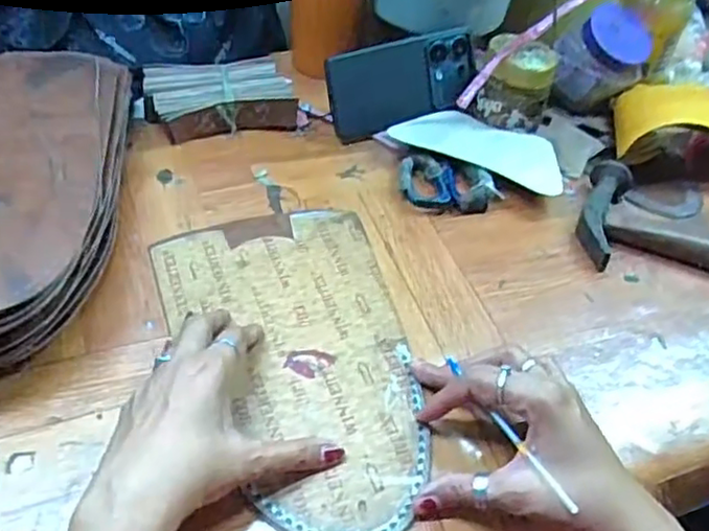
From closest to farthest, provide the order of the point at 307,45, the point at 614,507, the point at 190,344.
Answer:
the point at 614,507 → the point at 190,344 → the point at 307,45

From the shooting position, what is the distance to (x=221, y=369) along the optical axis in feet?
1.286

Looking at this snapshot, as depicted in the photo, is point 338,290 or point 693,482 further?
point 338,290

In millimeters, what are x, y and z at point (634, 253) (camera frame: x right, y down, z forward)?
(227, -10, 554)

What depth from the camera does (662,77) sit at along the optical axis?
29.72 inches

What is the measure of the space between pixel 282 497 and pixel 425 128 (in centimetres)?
38.7

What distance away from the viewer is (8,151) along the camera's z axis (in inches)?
20.15

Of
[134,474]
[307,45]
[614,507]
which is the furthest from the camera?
[307,45]

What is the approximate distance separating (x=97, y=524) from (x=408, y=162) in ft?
1.336

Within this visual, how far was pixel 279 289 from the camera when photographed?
1.681 ft

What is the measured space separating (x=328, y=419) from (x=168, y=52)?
17.85 inches

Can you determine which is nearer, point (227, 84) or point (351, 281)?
point (351, 281)

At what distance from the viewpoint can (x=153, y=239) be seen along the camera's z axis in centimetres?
54.7

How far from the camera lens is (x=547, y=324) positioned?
50.4 centimetres

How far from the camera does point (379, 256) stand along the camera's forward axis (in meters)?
0.545

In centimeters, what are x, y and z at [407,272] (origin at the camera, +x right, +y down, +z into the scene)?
(4.2, 0.5, 53.6)

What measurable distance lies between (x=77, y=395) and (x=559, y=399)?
299 millimetres

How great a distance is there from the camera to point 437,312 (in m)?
0.506

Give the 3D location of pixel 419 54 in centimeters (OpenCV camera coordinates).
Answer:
(6.3, -20.3, 65.6)

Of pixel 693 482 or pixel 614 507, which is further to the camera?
pixel 693 482

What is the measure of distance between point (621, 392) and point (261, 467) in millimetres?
251

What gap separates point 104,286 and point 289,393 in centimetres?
17.0

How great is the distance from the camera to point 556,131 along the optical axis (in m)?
0.682
